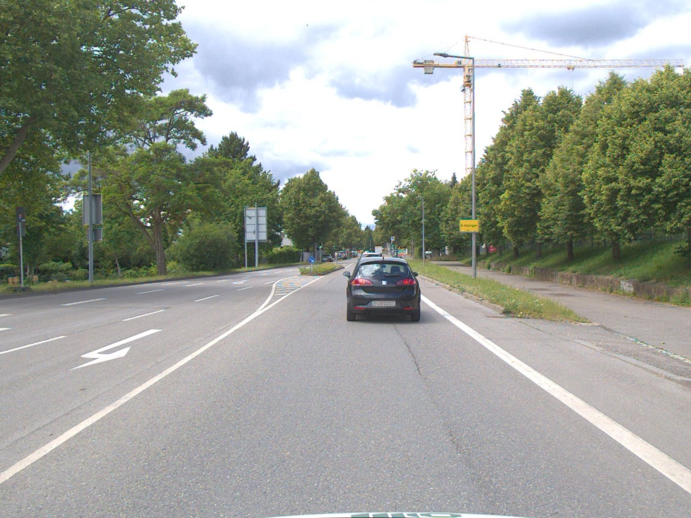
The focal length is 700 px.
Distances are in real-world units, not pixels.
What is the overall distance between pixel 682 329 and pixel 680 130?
36.1 feet

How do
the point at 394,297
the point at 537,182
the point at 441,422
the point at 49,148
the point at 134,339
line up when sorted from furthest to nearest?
the point at 537,182
the point at 49,148
the point at 394,297
the point at 134,339
the point at 441,422

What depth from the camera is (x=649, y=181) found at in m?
24.9

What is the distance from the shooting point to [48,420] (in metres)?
6.60

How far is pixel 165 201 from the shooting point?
1641 inches

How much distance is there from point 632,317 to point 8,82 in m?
19.9

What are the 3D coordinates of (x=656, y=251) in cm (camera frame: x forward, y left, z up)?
(3343, -1514, 36)

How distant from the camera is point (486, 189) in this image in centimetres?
5318

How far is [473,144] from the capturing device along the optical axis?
108 ft

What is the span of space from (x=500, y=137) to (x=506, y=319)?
39.1 meters

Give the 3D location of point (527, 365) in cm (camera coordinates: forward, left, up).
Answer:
(976, -256, -144)

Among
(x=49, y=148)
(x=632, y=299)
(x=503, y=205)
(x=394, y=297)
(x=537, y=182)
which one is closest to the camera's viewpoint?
(x=394, y=297)

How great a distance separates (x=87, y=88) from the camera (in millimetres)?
24066

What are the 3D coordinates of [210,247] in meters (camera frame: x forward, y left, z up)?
(53.19, 10.22, 0.86)

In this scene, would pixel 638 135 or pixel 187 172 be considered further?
pixel 187 172

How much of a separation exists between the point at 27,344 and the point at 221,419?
6.86 m

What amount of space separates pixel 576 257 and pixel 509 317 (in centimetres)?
3021

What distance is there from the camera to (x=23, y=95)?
23368 mm

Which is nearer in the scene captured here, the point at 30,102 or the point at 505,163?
the point at 30,102

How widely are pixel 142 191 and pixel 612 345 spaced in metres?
38.8

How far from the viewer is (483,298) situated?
21.9m

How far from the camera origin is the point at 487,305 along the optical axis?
21049mm

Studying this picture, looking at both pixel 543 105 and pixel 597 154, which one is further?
pixel 543 105
